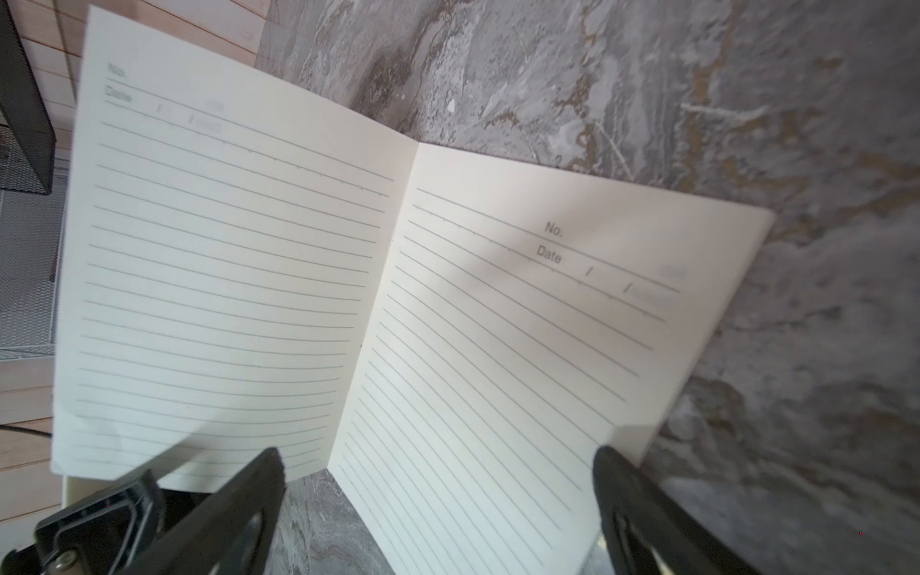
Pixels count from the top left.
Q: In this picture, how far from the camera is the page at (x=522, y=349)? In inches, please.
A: 4.8 inches
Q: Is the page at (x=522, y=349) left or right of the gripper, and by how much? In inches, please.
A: right: 1.2 inches
